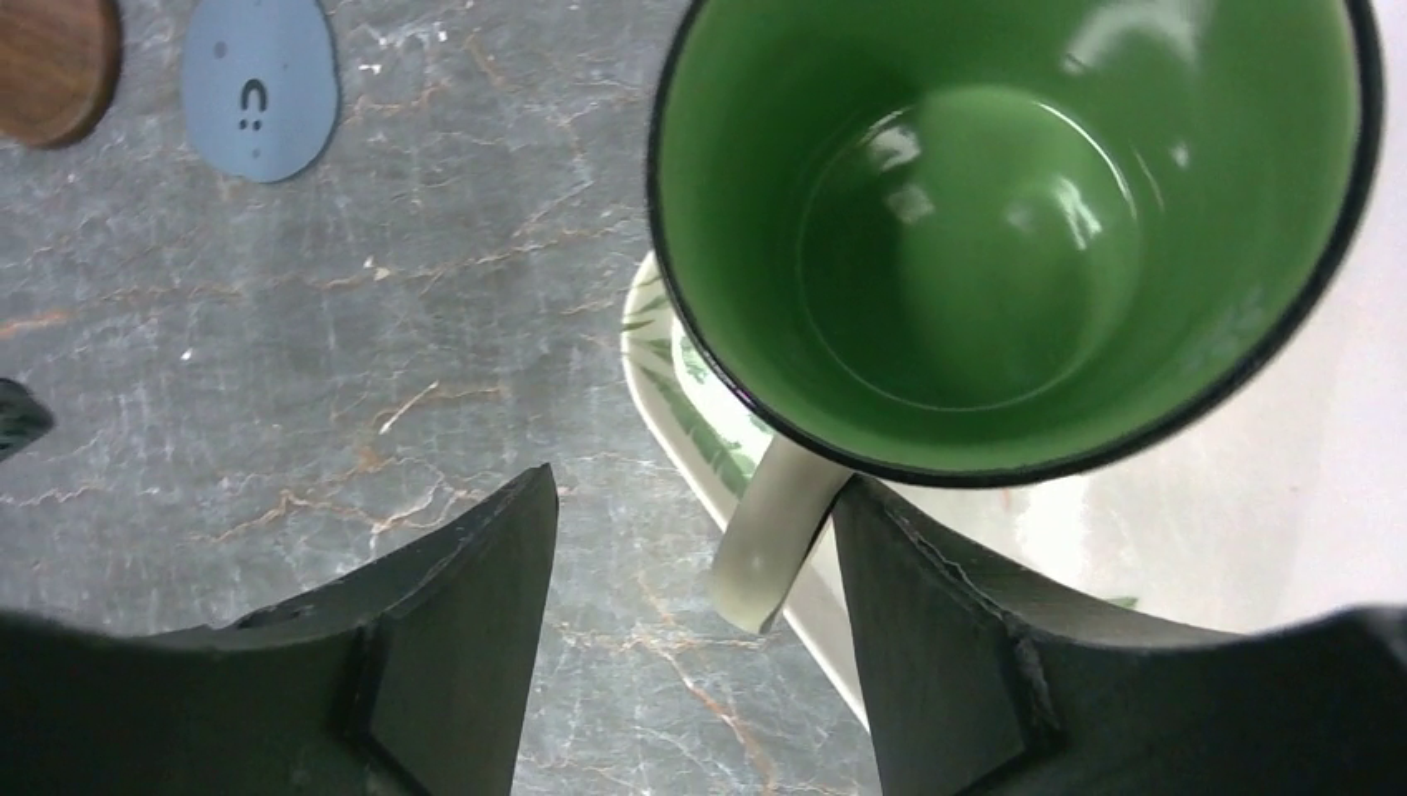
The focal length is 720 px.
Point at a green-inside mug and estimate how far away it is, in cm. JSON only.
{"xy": [1009, 199], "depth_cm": 15.6}
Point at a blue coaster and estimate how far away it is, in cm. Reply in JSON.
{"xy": [261, 95], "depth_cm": 28.9}
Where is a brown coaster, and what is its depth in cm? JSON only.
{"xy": [65, 87], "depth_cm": 31.8}
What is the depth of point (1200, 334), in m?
0.113
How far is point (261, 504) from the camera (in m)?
0.301
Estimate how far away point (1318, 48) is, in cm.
10.2
